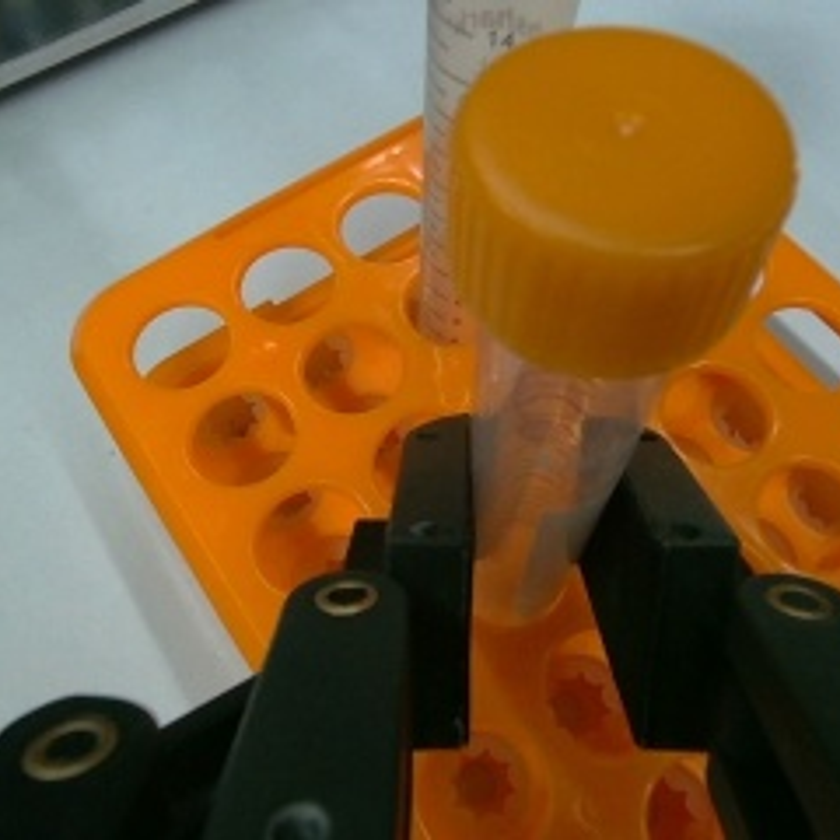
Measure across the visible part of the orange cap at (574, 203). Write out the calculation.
Actual size ≈ 1.9 cm
Edge pixels: (453, 203), (789, 203)
Size in the image = 789 - 453 = 336 px
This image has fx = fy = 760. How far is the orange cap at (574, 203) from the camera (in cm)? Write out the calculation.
Depth = focal length · actual size / size in the image = 760 · 1.9 / 336 = 4.3 cm
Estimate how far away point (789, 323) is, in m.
0.20
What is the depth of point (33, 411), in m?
0.18
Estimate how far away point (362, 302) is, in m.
0.14
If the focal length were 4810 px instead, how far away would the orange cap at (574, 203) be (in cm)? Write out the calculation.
Depth = focal length · actual size / size in the image = 4810 · 1.9 / 336 = 27.2 cm
